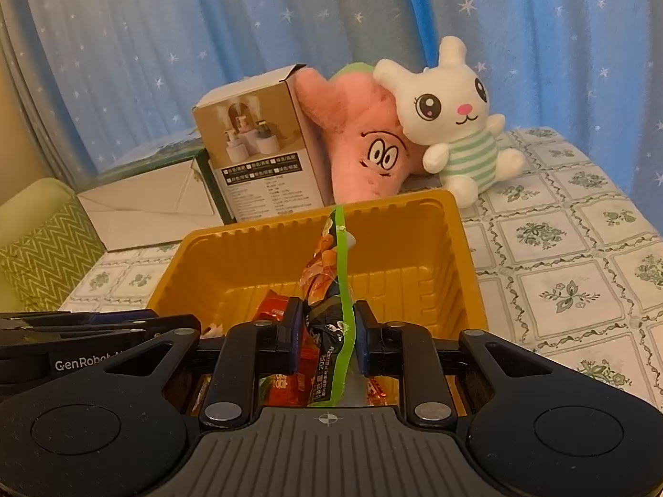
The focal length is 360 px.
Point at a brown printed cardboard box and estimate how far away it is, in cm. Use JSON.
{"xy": [268, 160], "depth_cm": 44.3}
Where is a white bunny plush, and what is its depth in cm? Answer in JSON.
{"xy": [443, 104], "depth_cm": 35.3}
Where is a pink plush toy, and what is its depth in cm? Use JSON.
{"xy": [372, 158], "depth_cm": 42.1}
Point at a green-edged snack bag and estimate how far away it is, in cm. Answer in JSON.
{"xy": [329, 315], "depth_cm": 12.6}
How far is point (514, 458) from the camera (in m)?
0.041
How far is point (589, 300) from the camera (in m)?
0.235
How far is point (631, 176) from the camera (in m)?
0.534
